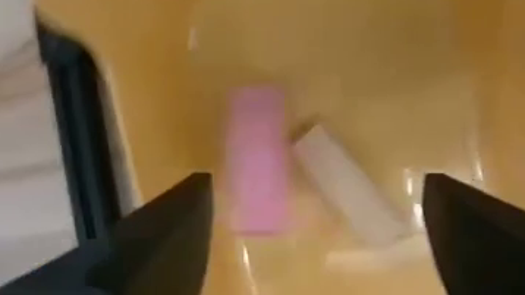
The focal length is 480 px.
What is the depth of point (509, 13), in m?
0.20
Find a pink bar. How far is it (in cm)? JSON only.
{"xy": [258, 146], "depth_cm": 26.5}
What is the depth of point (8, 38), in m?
0.30
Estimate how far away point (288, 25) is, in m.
0.27
